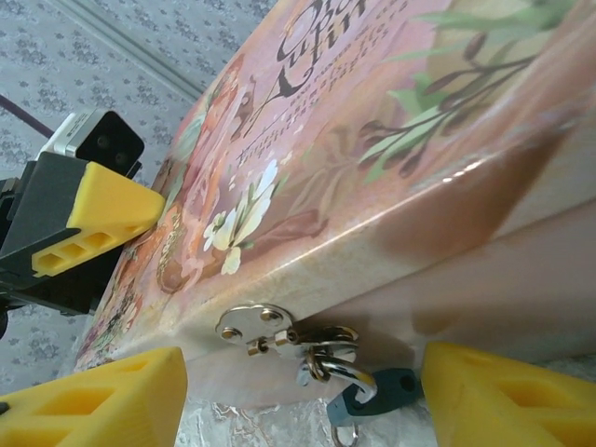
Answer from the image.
(1) My fingers vs the hasp at pixel [256, 326]: how far apart, left to right? Use a full sentence.
Solution: The TCP must translate sideways to align with the hasp at pixel [256, 326], by 1.1 cm left.
(2) In the gripper frame, what is the left/right and up/down move toward the pink box at pixel [372, 140]? Use a full sentence.
Solution: To point right at the pink box at pixel [372, 140], I need to shift 1.2 cm right and 5.8 cm up.
(3) Along the gripper frame's vertical axis, how far is the hasp at pixel [256, 326] from where the gripper points? Use a full sentence.
Solution: In the eye-in-hand camera, the up/down gap between the gripper's aim and the hasp at pixel [256, 326] is 1.5 cm up.
